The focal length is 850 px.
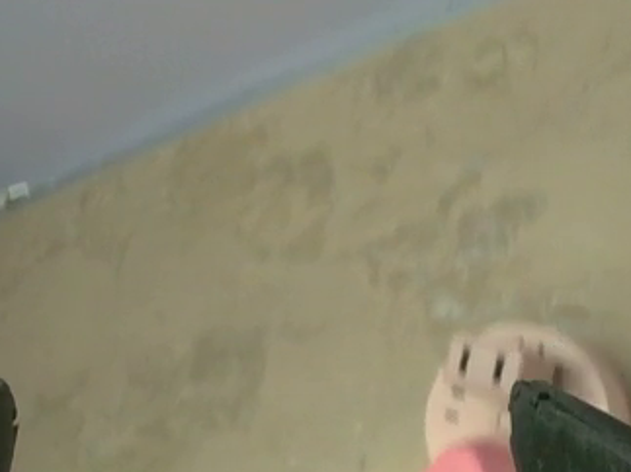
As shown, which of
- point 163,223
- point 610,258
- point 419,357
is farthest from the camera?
point 163,223

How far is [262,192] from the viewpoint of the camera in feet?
2.21

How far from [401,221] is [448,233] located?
40 millimetres

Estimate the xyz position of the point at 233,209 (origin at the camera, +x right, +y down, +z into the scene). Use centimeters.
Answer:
(-6.7, -2.1, 68.7)

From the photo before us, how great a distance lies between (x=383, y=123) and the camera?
0.63m

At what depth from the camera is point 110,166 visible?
823 mm

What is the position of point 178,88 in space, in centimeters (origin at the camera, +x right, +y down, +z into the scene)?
(-12.7, -13.5, 78.1)

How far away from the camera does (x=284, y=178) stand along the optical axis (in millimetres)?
669

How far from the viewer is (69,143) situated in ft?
2.80

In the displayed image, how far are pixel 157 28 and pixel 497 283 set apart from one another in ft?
1.24

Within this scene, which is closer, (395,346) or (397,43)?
(395,346)

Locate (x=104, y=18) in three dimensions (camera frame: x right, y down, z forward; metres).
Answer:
(-0.178, -0.183, 0.711)

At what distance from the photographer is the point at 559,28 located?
0.58 meters

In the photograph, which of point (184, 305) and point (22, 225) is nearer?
point (184, 305)

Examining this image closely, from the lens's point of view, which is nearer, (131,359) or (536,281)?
(536,281)

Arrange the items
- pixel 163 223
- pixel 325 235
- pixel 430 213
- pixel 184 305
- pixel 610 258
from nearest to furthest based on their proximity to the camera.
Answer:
1. pixel 610 258
2. pixel 430 213
3. pixel 325 235
4. pixel 184 305
5. pixel 163 223

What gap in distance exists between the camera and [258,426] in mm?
566

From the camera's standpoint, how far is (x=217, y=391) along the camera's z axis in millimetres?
602

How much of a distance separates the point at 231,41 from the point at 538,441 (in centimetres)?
63.8

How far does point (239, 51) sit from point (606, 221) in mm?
368

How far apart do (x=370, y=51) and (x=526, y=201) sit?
0.707 ft

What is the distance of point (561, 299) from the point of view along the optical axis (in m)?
0.49

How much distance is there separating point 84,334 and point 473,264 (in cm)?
35.8
